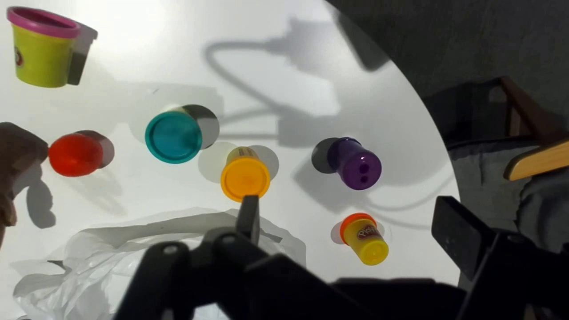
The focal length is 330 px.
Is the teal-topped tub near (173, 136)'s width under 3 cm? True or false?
False
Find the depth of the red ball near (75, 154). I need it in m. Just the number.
0.30
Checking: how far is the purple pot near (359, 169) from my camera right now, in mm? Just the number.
355
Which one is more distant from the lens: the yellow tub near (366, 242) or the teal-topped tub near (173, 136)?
yellow tub
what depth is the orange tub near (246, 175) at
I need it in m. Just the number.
0.34
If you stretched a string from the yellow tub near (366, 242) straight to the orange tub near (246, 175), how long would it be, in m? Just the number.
0.17
